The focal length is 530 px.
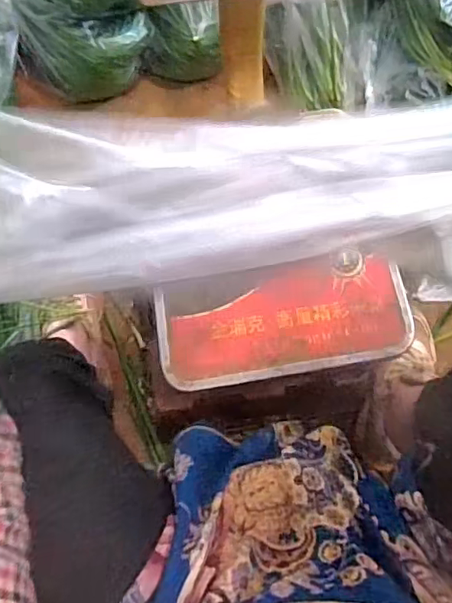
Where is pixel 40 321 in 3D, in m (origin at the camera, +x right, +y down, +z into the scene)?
(-0.246, 0.018, 0.745)

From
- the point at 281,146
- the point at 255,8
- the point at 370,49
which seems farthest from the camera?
the point at 370,49

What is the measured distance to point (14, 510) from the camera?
1.209 ft

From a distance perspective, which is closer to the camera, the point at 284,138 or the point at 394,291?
the point at 284,138

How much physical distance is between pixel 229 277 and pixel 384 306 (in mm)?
188

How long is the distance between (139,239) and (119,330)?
0.55 meters

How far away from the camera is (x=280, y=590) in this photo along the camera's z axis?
18.60 inches

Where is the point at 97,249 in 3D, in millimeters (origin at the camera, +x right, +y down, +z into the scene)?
(-85, -37, 358)

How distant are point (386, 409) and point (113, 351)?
0.41m

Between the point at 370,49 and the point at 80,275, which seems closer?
the point at 80,275

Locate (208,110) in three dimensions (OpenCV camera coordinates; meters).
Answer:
(-0.030, -0.336, 0.886)

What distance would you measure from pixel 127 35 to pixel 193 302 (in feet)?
1.64

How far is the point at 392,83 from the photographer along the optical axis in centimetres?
75.7

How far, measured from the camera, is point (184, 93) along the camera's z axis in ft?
3.13

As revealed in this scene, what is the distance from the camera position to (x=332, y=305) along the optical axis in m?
0.64

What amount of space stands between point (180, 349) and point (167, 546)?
21.8 cm

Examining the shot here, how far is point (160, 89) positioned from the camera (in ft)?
3.21

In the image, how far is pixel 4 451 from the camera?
39.7cm

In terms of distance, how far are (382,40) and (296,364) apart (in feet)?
1.83

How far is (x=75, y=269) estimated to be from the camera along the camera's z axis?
364 millimetres

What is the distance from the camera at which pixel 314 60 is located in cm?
84.8

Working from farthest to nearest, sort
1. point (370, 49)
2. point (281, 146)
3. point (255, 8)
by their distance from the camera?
point (370, 49) → point (255, 8) → point (281, 146)
